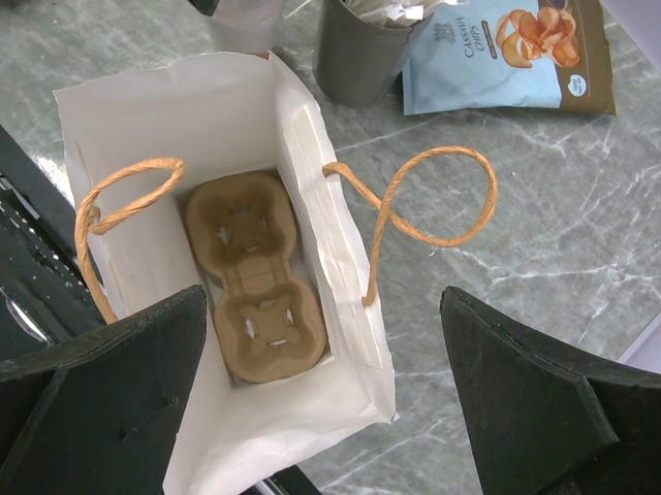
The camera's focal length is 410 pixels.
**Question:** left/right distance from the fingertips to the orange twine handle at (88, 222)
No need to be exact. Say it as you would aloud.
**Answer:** Left ten centimetres

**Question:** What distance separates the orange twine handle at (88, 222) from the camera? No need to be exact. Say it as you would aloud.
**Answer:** Seventeen centimetres

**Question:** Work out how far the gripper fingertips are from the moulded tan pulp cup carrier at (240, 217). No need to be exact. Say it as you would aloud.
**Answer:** Thirty-two centimetres

